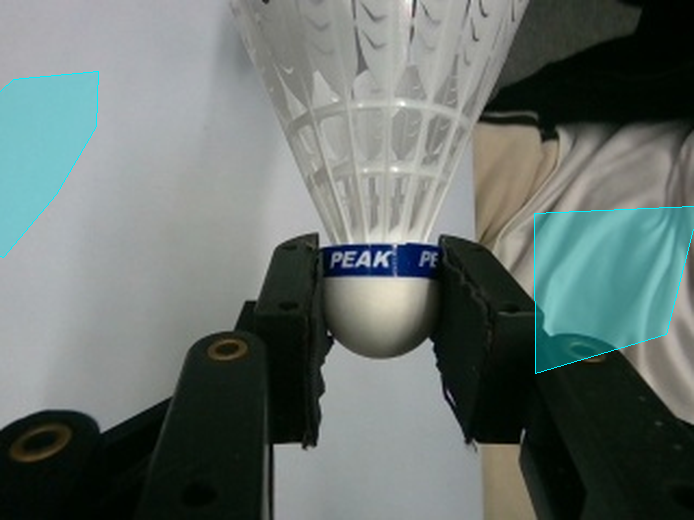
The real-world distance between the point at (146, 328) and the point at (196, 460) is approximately 26 centimeters.
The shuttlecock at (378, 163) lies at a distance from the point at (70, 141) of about 31 centimeters.
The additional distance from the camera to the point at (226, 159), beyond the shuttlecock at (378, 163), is 24 centimeters.
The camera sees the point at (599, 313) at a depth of 32 centimeters.
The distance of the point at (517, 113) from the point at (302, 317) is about 43 centimeters.
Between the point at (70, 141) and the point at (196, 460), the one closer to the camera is the point at (196, 460).
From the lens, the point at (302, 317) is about 7 centimeters away.
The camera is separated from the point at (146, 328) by 29 centimeters.
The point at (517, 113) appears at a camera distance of 44 centimeters.
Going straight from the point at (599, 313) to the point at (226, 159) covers 28 centimeters.
